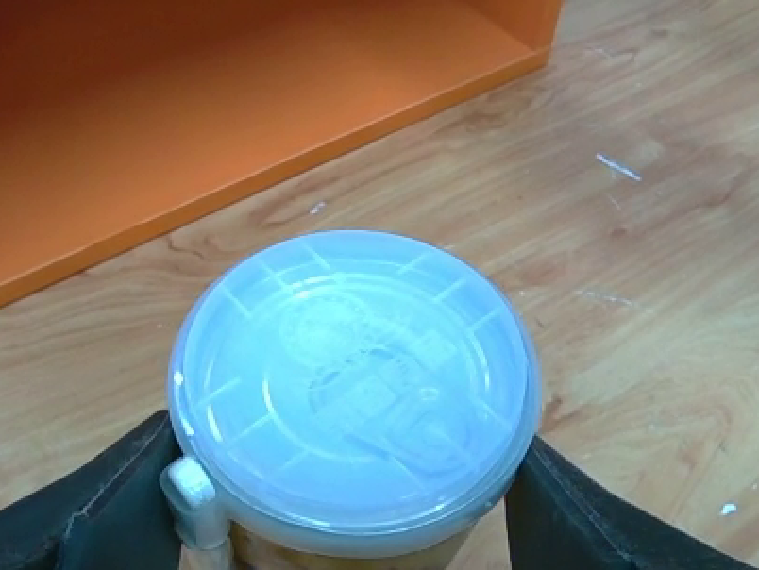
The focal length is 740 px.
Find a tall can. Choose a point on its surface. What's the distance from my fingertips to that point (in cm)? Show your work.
Where the fingertips would meet: pixel (353, 442), depth ≈ 14.9 cm
Tall can: pixel (350, 385), depth ≈ 12.6 cm
Ahead = object depth - fingertip depth = 12.6 - 14.9 = -2.3 cm
Right of the fingertips ≈ 0.0 cm
Down from the fingertips ≈ -1.2 cm
Total distance = sqrt(ahead^2 + right^2 + down^2) = sqrt((-2.3)^2 + 0.0^2 + (-1.2)^2) = 2.6 cm
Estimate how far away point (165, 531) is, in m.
0.12
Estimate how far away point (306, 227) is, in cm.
34.8
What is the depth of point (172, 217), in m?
0.34
